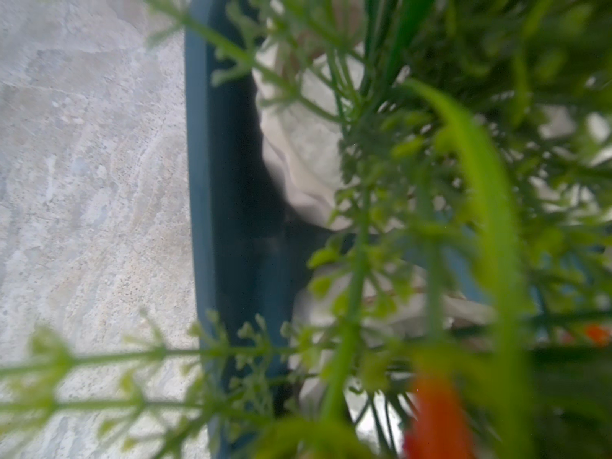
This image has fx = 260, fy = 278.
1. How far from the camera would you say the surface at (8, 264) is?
Around 15.6cm.
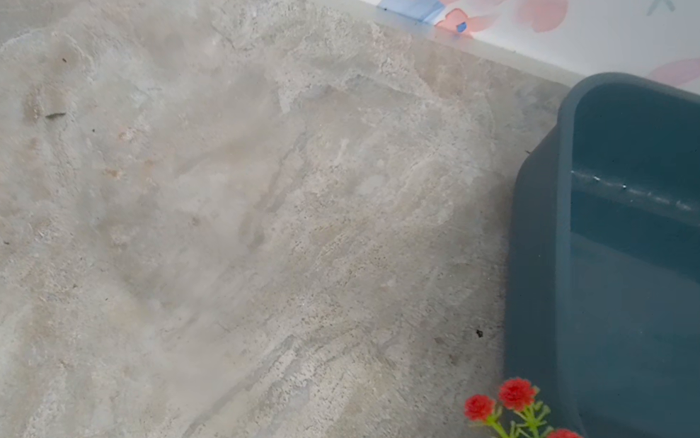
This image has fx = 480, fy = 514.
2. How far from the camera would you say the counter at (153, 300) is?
Around 26.5cm.
